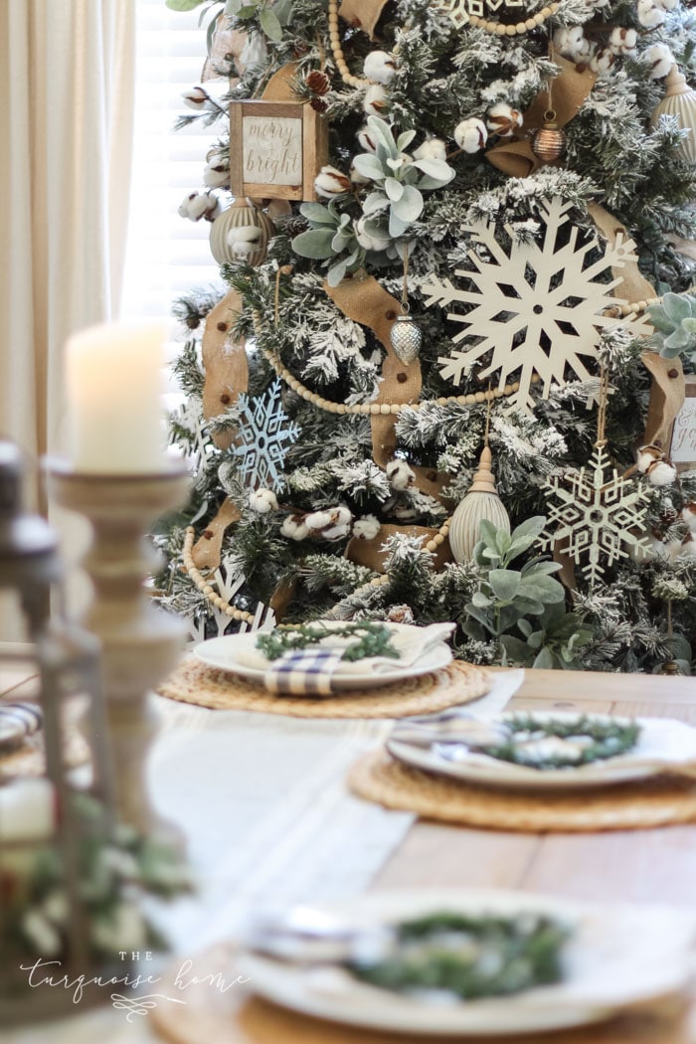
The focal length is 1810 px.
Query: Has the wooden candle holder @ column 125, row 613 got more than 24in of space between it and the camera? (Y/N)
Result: Y.
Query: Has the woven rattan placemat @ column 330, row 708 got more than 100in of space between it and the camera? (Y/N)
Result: N.
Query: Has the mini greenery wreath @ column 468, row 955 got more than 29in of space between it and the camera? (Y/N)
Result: Y.
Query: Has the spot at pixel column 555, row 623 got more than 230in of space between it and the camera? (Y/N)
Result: N.
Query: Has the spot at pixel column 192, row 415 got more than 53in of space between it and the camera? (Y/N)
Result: Y.
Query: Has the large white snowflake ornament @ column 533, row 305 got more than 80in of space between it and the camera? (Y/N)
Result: Y.
